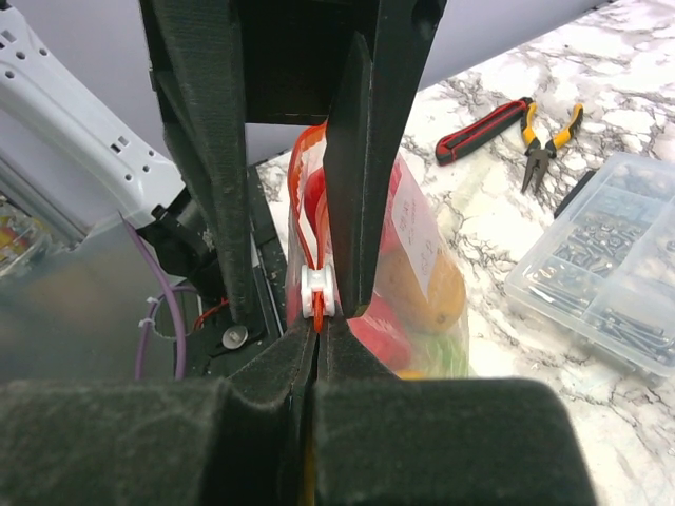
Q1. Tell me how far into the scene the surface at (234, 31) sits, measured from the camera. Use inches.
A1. I'd estimate 4 inches.

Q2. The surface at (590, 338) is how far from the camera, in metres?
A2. It's roughly 0.32 metres from the lens.

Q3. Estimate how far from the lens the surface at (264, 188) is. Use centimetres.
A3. Roughly 64 centimetres from the viewpoint.

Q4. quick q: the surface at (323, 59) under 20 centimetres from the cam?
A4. Yes

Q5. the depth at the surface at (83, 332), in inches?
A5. Depth: 21 inches.

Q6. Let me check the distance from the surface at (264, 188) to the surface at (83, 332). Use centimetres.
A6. It's about 32 centimetres.

